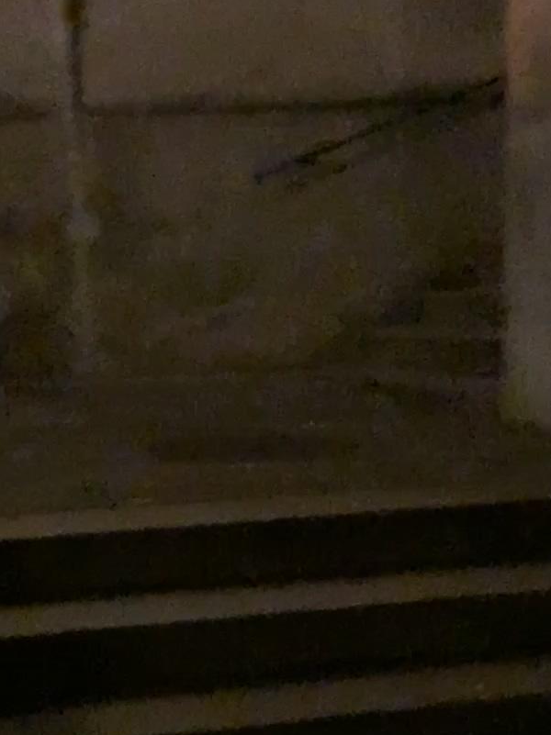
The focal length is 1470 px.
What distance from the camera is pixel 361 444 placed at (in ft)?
15.1

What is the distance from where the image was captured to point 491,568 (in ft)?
11.6

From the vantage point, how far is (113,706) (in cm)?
307

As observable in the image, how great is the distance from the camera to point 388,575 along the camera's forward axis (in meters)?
3.53

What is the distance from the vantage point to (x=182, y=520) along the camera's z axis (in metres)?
3.66

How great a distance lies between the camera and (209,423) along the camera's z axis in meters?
4.95
